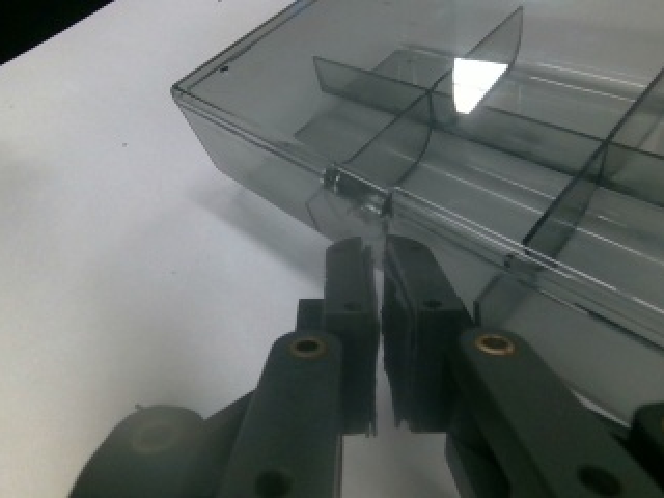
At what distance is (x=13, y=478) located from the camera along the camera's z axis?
134 millimetres

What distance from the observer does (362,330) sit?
0.247 ft

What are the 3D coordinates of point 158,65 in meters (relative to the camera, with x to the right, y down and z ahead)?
(-0.110, -0.117, 0.286)

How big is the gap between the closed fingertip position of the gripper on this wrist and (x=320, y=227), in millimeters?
37

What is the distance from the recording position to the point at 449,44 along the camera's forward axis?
21.2 cm

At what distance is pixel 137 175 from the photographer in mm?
216

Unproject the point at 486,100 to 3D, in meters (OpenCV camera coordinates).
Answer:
(0.062, -0.060, 0.181)

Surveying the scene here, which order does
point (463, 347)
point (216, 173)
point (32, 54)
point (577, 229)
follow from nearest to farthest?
point (463, 347) → point (577, 229) → point (216, 173) → point (32, 54)

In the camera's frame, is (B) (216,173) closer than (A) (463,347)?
No

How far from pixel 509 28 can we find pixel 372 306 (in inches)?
5.87

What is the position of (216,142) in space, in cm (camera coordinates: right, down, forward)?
(-3.9, -3.6, 15.3)

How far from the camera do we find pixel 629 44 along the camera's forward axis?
161mm

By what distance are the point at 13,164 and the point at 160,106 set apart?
92mm

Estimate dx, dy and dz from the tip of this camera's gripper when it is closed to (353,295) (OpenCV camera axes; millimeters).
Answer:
(-6, 2, -32)

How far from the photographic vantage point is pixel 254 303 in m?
0.150

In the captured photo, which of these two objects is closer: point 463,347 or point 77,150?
point 463,347

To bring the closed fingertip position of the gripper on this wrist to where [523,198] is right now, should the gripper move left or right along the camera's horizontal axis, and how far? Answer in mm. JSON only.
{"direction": "right", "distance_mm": 53}

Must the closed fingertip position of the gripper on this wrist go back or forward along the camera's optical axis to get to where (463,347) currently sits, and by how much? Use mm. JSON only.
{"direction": "back", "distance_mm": 45}

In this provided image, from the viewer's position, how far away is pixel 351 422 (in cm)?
7.7

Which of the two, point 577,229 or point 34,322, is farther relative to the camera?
point 34,322

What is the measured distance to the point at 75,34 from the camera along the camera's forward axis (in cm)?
36.5

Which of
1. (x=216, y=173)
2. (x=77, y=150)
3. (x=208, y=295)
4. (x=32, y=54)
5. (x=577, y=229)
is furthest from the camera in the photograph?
(x=32, y=54)

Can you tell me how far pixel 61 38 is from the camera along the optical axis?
371 millimetres

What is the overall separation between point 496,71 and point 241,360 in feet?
0.485

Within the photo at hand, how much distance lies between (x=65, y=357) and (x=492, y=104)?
185mm

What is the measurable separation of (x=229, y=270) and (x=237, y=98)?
0.212 ft

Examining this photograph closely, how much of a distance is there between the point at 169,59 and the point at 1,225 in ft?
0.462
